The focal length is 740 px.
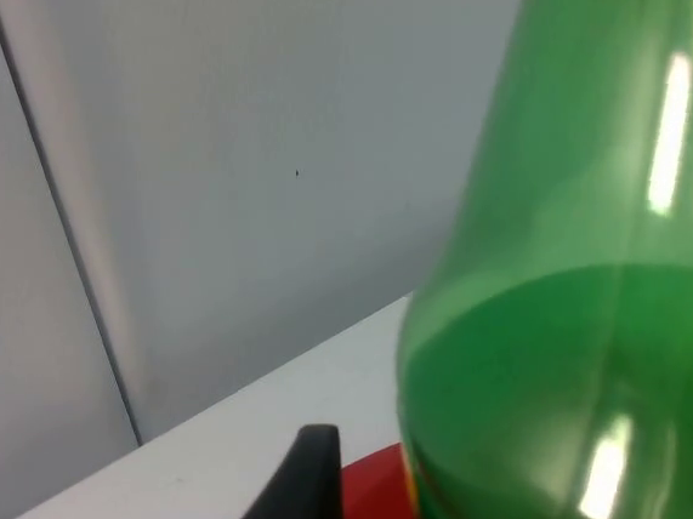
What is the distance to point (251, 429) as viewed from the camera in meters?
0.322

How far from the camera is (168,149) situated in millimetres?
315

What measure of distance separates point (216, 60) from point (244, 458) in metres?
0.166

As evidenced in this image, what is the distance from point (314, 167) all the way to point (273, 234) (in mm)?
39

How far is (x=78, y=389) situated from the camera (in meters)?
0.328

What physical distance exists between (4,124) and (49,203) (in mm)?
34

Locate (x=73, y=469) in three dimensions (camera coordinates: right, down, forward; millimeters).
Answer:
(-122, 94, 336)

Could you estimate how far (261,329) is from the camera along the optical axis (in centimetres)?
38.4

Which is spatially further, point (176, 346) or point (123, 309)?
point (176, 346)

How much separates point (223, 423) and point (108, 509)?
59 millimetres

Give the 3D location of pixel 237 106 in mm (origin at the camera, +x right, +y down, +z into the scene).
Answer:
(-48, -67, 329)

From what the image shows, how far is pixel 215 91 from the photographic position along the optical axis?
0.320 m

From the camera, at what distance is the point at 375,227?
415 mm

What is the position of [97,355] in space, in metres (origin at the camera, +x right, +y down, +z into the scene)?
(-0.109, 0.042, 0.328)

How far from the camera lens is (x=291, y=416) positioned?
327 mm

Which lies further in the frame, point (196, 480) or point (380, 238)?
point (380, 238)

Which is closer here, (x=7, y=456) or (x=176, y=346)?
(x=7, y=456)

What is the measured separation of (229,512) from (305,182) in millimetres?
162

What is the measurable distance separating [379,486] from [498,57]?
271 mm

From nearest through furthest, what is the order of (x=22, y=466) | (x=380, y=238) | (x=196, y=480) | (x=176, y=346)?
(x=196, y=480)
(x=22, y=466)
(x=176, y=346)
(x=380, y=238)

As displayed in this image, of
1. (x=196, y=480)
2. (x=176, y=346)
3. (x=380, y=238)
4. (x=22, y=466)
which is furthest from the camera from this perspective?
(x=380, y=238)

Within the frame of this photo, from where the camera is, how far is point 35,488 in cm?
32.8

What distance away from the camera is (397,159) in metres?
0.407
